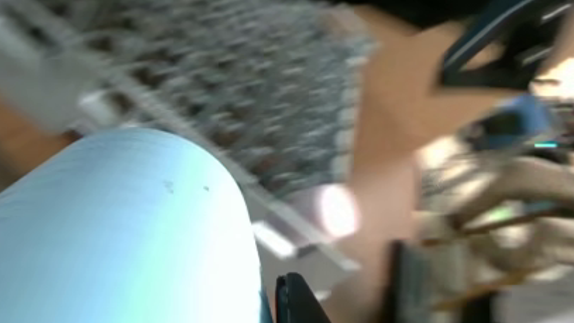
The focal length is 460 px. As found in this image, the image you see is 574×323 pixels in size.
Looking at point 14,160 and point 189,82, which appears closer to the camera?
point 14,160

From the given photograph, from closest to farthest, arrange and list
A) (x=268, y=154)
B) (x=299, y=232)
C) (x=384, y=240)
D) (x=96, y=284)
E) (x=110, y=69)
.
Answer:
(x=96, y=284) → (x=110, y=69) → (x=299, y=232) → (x=268, y=154) → (x=384, y=240)

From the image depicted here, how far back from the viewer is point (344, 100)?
0.728m

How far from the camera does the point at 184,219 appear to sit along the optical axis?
0.219 ft

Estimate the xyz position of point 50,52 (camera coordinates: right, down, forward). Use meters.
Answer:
(-0.192, -0.088, 0.357)

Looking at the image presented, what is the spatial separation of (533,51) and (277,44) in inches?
20.64

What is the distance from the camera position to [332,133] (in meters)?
0.675

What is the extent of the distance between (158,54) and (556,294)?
1.612 feet

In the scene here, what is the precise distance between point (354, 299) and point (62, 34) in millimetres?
458

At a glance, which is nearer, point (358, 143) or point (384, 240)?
point (384, 240)

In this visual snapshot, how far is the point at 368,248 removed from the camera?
67.8 centimetres

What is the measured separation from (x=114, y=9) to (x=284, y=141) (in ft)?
0.877

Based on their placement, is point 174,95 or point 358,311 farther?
point 358,311

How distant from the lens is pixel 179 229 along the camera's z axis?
6.4cm

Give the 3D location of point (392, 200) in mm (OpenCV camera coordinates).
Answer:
(180, 66, 800)

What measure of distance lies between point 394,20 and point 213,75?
1.162 feet

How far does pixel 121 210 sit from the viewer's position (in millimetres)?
61

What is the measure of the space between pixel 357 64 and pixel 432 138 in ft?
1.027

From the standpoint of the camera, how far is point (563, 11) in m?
0.201

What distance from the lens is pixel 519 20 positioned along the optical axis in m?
0.194

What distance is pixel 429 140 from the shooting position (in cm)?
101.4

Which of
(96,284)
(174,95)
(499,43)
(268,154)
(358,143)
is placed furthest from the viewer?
(358,143)

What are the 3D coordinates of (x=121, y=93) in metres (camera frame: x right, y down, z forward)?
(-0.140, -0.057, 0.378)
